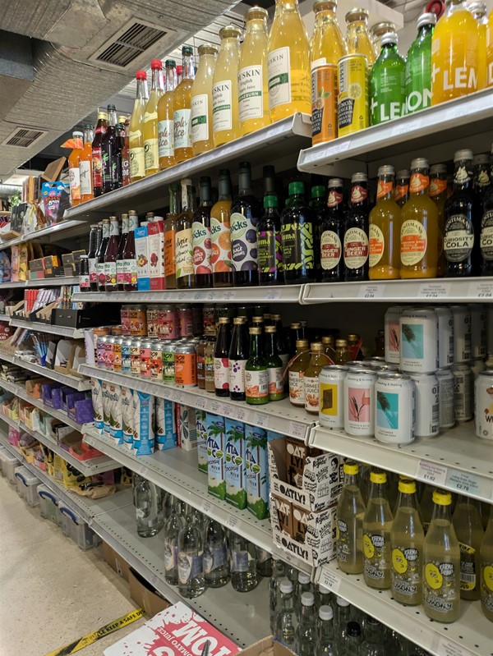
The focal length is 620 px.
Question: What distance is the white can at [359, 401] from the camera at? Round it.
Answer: 113 cm

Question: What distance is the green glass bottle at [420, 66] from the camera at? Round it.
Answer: 103 cm

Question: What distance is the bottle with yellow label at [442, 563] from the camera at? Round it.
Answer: 104 cm

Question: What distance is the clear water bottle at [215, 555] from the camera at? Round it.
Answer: 181 cm

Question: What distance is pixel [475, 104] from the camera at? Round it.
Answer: 91 cm

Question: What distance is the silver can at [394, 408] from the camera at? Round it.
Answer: 107 cm

